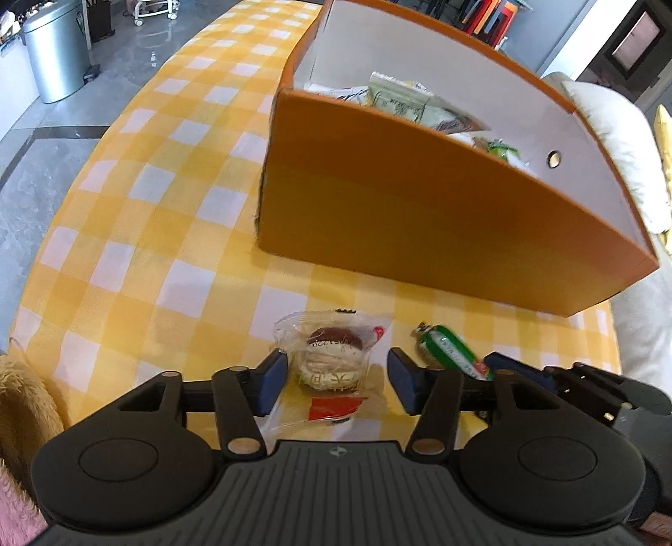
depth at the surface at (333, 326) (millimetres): 147
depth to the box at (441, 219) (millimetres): 143
